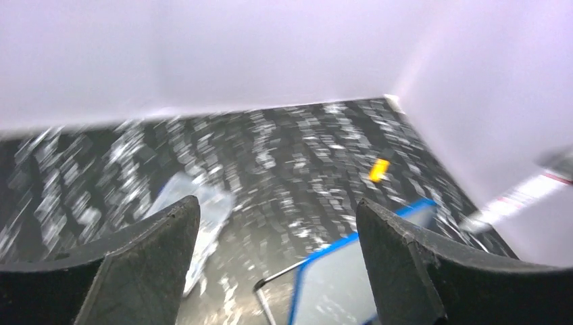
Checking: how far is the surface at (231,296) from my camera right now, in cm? 52.0
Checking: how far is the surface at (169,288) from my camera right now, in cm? 10.9
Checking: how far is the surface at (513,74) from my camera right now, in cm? 72.4
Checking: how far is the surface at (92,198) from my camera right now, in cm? 55.9
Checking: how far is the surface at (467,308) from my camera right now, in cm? 6.0
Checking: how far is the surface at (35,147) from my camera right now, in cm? 59.1
